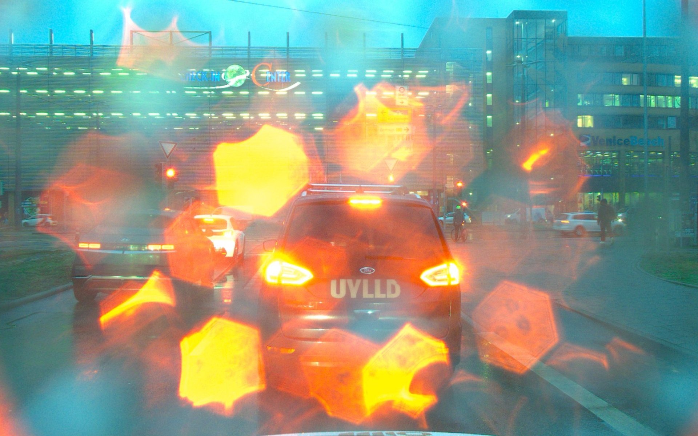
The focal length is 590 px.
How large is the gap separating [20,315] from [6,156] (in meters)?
82.6

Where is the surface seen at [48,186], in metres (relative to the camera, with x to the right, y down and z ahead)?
(-41.50, -3.58, 79.66)

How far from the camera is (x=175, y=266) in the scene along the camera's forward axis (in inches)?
387

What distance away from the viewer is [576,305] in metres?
9.65

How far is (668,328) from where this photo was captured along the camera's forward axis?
299 inches

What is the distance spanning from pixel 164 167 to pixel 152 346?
17.1 metres

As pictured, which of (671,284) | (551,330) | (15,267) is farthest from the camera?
(15,267)

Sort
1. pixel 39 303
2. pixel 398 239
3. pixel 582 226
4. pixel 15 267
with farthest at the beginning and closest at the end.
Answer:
1. pixel 582 226
2. pixel 15 267
3. pixel 39 303
4. pixel 398 239

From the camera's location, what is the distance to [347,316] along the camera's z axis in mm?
4666

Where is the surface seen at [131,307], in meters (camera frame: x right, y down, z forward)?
(-3.64, 1.45, 9.56)

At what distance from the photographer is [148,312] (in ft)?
31.6

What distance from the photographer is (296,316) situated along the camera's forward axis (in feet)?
15.2

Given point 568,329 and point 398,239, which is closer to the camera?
point 398,239

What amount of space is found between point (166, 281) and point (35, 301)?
2335 millimetres

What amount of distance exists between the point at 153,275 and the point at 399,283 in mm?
6183

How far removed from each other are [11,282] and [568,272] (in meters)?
12.0

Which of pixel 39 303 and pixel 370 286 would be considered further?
pixel 39 303

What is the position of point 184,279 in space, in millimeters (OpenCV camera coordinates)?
(-2885, 1051, 9969)

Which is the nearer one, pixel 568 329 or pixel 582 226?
pixel 568 329

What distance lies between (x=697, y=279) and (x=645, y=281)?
958 mm

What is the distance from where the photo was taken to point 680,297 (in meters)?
9.60

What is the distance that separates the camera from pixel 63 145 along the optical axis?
80.0 metres

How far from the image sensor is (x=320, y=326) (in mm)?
4672
